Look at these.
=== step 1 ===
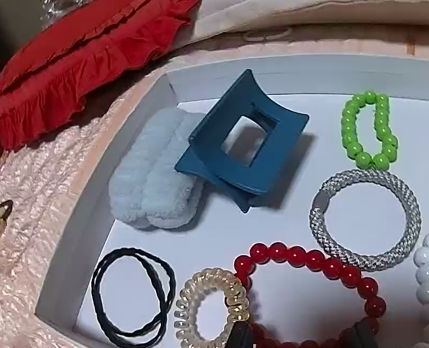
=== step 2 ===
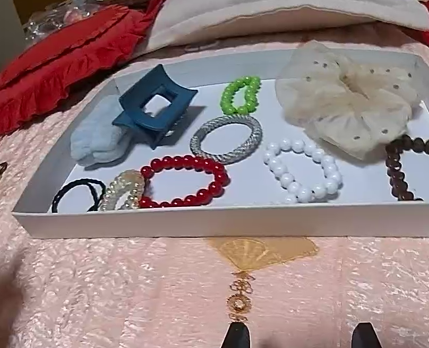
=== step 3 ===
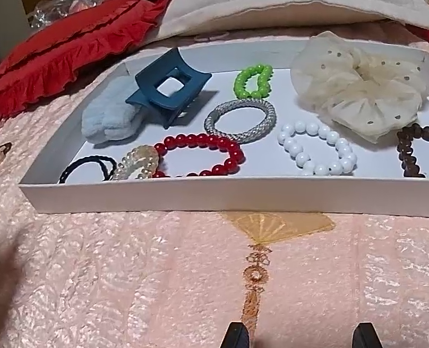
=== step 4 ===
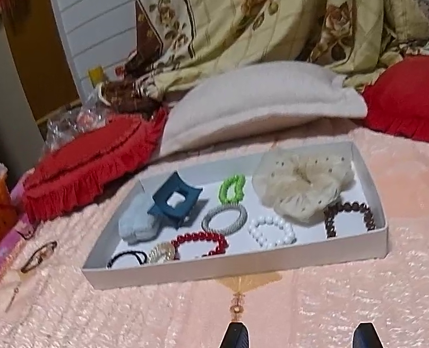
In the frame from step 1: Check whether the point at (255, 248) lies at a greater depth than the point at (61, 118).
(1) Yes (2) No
2
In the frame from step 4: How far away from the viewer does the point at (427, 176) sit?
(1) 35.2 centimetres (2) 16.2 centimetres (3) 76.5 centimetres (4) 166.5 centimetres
1
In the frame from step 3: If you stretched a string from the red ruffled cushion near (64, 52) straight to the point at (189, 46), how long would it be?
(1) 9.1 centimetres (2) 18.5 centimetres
2
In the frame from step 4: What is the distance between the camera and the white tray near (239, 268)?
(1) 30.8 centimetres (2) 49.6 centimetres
1
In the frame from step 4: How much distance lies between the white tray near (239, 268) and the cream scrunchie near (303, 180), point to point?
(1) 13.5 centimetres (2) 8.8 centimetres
1
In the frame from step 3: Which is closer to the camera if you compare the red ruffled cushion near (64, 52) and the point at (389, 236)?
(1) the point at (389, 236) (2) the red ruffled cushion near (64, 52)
1
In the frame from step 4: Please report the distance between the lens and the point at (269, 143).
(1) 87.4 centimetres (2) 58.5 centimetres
2
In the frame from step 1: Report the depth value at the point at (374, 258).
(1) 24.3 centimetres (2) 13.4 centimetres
2
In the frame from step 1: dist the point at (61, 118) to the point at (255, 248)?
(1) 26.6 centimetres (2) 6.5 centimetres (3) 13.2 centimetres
1
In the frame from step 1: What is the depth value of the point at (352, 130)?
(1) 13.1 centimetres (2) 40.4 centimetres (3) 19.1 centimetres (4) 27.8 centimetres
3
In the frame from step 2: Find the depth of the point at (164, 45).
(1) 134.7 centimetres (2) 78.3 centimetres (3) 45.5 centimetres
3
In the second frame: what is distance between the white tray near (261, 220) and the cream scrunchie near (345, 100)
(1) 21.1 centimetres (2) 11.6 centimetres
2
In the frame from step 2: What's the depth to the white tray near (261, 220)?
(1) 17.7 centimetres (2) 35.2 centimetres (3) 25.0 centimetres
1
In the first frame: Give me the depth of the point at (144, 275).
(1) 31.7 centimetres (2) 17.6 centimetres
2
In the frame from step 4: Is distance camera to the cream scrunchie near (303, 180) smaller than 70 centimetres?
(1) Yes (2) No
1
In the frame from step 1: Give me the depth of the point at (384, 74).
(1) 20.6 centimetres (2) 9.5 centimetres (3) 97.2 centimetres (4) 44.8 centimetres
1
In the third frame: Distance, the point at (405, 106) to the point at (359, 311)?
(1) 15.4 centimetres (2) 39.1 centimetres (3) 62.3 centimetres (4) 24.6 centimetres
1
